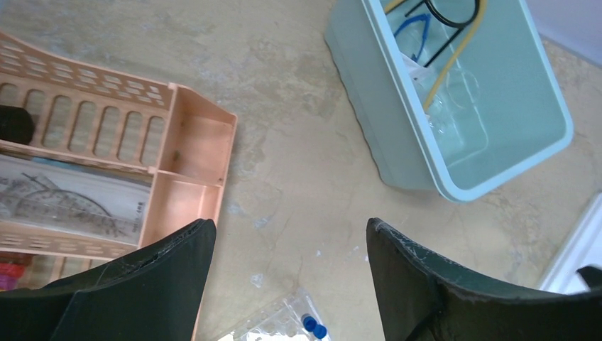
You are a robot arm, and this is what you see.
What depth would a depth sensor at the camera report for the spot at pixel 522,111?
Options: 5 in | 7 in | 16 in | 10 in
16 in
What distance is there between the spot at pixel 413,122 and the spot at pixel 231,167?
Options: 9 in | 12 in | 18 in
9 in
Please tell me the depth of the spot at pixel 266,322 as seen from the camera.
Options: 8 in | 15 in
15 in
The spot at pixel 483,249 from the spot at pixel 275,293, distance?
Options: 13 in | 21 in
13 in
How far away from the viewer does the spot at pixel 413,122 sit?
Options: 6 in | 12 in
12 in
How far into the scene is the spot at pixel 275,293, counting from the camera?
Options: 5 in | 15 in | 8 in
15 in
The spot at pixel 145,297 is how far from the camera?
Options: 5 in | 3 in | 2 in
3 in
